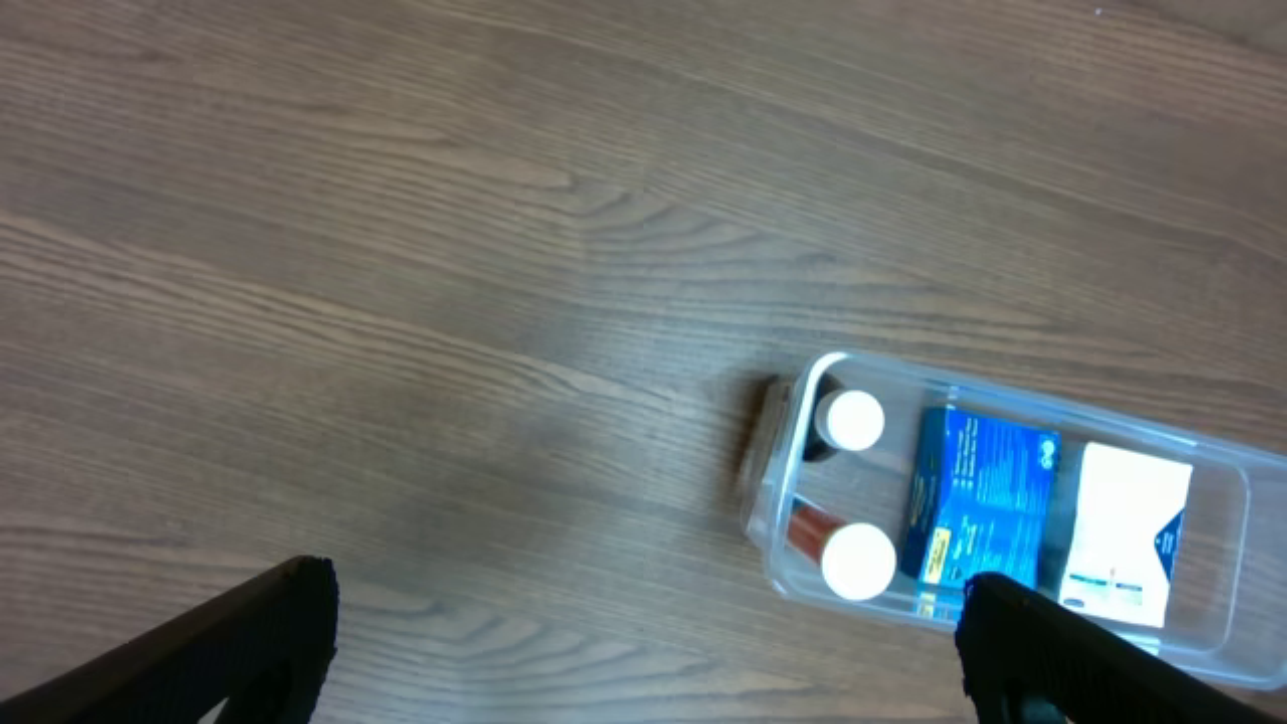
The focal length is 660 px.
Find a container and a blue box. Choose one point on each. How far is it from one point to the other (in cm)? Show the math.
Container: pixel (1221, 636), depth ≈ 47.0 cm
Blue box: pixel (986, 455), depth ≈ 41.4 cm
Gap in the image plane ≈ 24.4 cm
Depth gap = 47.0 - 41.4 = 5.6 cm
Straight-line distance = sqrt(gap in the image plane^2 + depth gap^2) = sqrt(24.4^2 + 5.6^2) = 25.0 cm
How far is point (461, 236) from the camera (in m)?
0.41
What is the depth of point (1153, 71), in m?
0.49
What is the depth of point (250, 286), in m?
0.40
